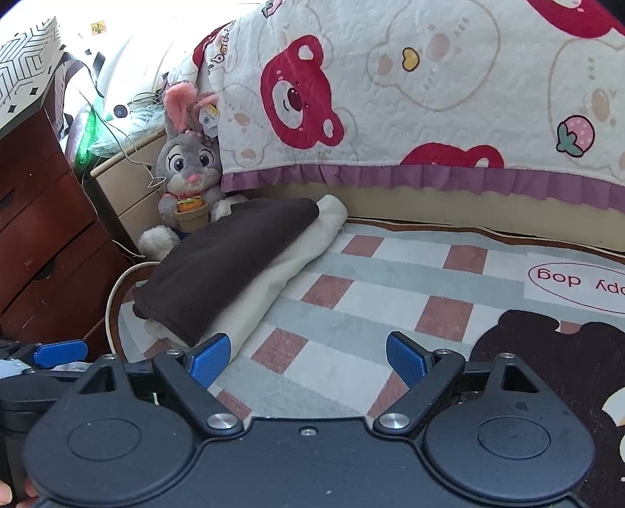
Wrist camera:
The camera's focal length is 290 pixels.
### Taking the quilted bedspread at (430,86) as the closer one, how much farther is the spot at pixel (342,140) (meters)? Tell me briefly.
About 0.166 metres further away.

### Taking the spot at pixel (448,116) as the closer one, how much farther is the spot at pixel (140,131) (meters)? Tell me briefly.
About 0.340 metres further away.

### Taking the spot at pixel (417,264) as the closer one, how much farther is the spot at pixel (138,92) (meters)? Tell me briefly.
About 0.355 metres further away.

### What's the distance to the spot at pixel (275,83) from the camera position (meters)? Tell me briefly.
Maybe 0.534 metres.

